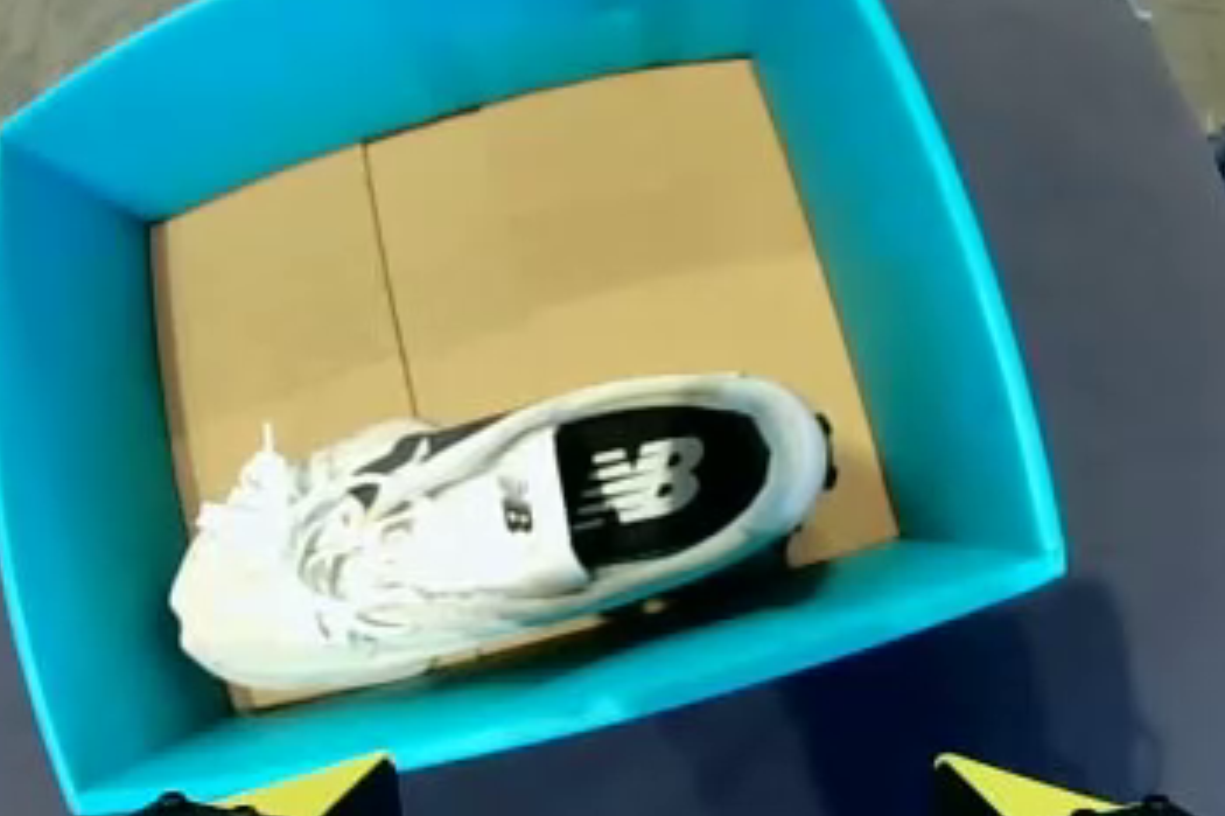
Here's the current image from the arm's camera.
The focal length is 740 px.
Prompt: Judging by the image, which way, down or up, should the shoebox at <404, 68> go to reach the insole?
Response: down

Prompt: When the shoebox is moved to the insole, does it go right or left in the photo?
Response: right

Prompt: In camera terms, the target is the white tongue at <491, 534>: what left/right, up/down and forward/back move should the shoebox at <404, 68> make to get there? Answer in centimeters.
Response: 6.8 to the right; 21.5 down; 5.4 back

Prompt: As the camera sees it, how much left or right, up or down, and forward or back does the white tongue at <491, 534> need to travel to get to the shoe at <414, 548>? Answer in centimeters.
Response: 2.9 to the left; 0.5 down; 0.6 forward

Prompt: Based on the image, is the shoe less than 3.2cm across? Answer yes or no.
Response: No

